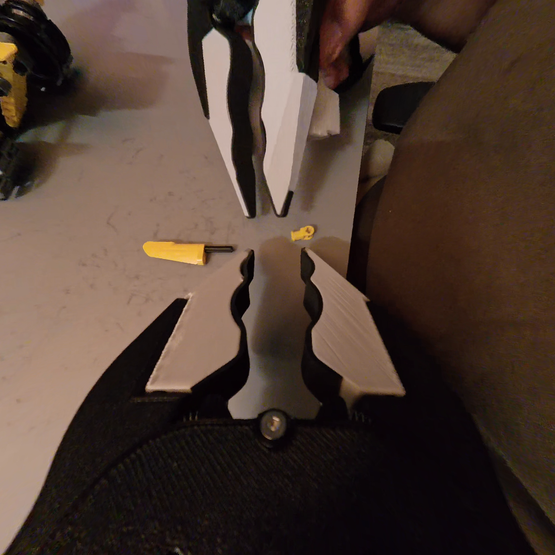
Next: pixel (116, 42) or pixel (39, 486), which is closer to the camera?
Options: pixel (116, 42) | pixel (39, 486)
Answer: pixel (39, 486)
Next: pixel (477, 383) or pixel (371, 235), which is closer to the camera?
Options: pixel (371, 235) | pixel (477, 383)
Answer: pixel (477, 383)
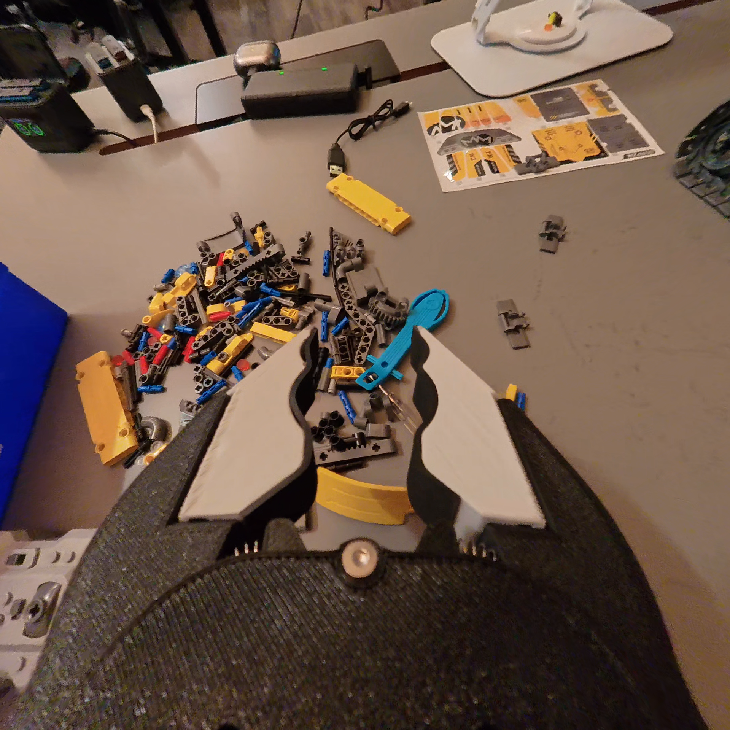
Next: pixel (365, 349) or pixel (369, 649), which is closer to the camera?
Options: pixel (365, 349) | pixel (369, 649)
Answer: pixel (369, 649)
Next: pixel (589, 42) or pixel (74, 341), which is closer to the camera?
Options: pixel (74, 341) | pixel (589, 42)
Answer: pixel (74, 341)
